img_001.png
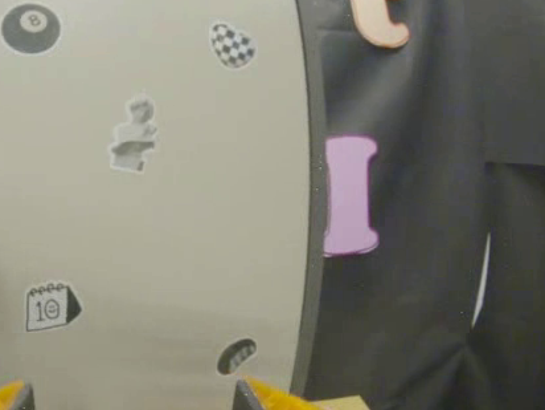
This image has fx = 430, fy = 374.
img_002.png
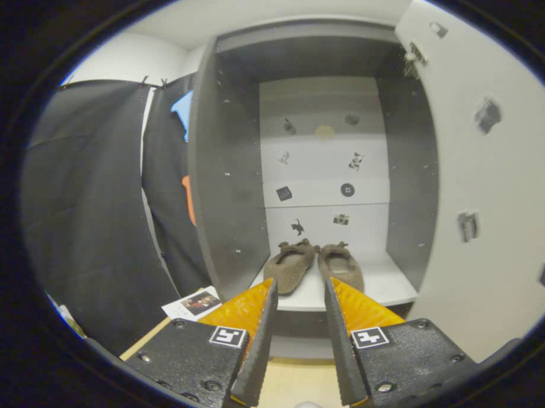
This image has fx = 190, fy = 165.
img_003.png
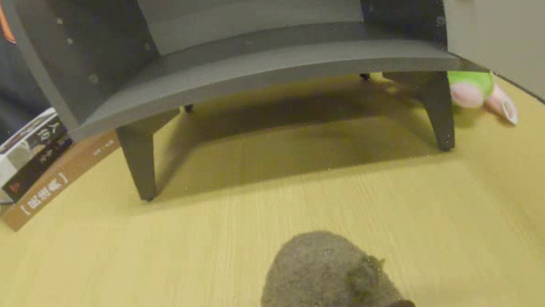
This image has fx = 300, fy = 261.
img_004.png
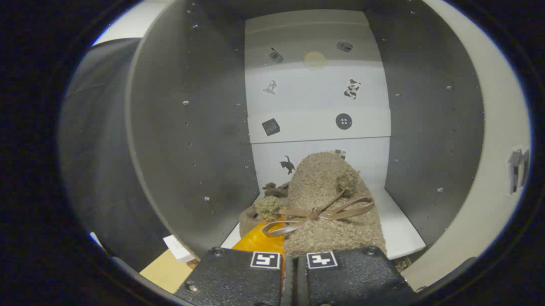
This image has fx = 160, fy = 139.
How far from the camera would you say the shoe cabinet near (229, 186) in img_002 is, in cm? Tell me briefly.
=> Maybe 36.0cm.
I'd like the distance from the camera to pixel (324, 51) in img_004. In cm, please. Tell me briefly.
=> 29.7cm or so.
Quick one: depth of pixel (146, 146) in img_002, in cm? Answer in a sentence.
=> I'd estimate 88.0cm.
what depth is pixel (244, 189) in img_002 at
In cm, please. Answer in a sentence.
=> The camera is 42.9cm from pixel (244, 189) in img_002.
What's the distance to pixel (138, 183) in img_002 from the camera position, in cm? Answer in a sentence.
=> The depth is 84.1cm.
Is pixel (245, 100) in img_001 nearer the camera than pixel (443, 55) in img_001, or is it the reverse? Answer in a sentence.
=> It's pixel (245, 100) in img_001.
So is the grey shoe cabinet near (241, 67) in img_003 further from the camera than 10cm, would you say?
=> yep
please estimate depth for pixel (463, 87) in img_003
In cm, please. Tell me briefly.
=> Looks like 33.3cm.
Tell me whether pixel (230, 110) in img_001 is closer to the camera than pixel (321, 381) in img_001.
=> yep
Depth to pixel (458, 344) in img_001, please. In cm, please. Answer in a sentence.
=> The camera is 117.2cm from pixel (458, 344) in img_001.
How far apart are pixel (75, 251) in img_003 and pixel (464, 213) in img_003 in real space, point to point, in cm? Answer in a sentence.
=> The distance is about 41.7cm.
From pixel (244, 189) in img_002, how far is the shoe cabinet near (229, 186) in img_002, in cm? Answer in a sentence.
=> They're about 7.2cm apart.
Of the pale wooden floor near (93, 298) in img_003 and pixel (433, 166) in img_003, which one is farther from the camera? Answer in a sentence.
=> That would be pixel (433, 166) in img_003.
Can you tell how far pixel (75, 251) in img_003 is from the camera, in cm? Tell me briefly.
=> Roughly 27.7cm.
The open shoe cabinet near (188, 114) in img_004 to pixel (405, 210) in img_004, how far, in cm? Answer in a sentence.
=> I'd say 43.2cm.
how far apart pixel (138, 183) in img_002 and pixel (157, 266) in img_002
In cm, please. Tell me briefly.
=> Straight line: 52.9cm.
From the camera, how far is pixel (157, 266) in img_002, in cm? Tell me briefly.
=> Depth: 88.2cm.
